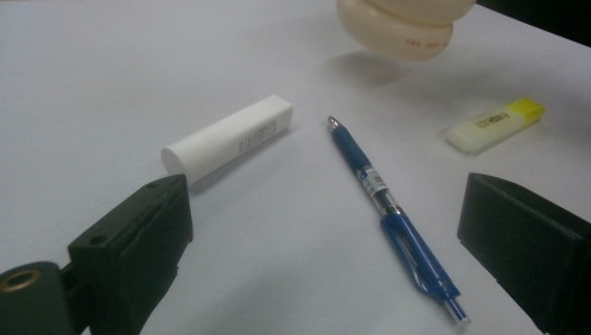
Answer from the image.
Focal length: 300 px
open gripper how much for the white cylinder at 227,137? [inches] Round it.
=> 1 in
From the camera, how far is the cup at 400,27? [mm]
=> 220 mm
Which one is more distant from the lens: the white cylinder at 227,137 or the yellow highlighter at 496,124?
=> the yellow highlighter
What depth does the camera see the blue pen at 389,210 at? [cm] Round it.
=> 17 cm
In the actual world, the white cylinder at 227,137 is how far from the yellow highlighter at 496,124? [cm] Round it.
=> 21 cm
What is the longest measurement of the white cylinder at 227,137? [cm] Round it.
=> 9 cm
